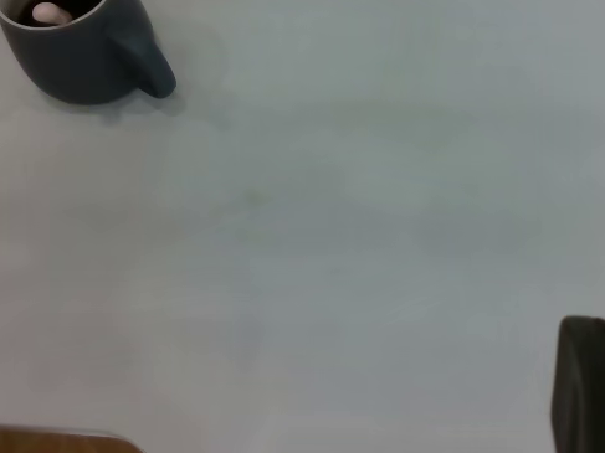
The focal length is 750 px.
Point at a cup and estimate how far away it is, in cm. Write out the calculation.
Pixel: (76, 58)
Edges: (18, 63), (141, 2)
Size in the image = √((141 - 18)² + (63 - 2)²) = 137 px
Real size ≈ 9.3 cm
Depth = focal length · real size / size in the image = 750 · 9.3 / 137 = 50.9 cm
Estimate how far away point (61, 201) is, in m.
0.53
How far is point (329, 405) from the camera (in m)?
0.46
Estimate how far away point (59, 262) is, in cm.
50.5
